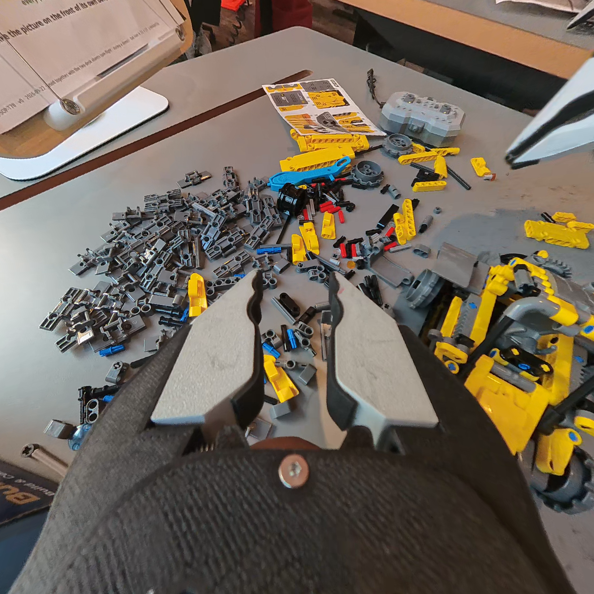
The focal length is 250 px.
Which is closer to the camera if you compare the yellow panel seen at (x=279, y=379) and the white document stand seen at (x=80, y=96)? the yellow panel
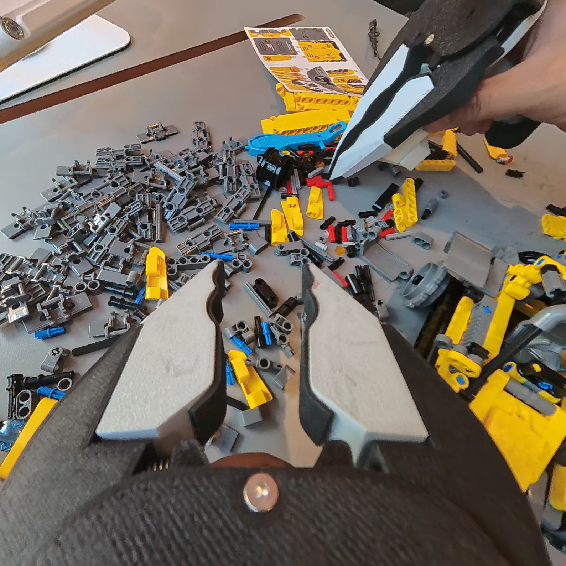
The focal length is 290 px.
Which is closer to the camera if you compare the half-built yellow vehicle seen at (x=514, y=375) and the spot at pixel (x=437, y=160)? the half-built yellow vehicle seen at (x=514, y=375)
